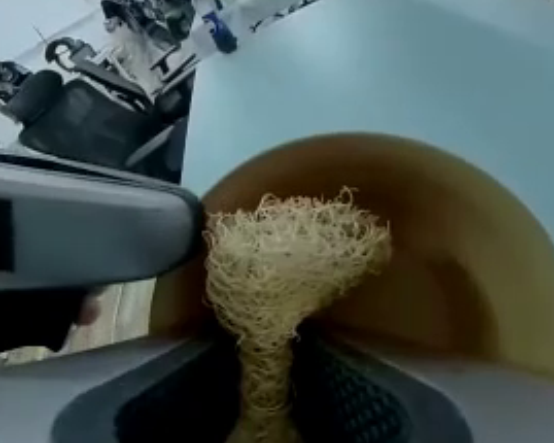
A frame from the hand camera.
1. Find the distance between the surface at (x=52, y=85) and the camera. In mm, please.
The camera is 1131 mm from the surface at (x=52, y=85).
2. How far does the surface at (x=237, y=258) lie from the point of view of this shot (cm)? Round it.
I'd estimate 10 cm.
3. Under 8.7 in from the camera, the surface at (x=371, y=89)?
No
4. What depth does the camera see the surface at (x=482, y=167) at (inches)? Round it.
Around 12 in.
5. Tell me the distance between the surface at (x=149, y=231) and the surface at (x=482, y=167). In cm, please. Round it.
Straight line: 36 cm.
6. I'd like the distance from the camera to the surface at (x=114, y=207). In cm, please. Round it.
Its depth is about 7 cm.
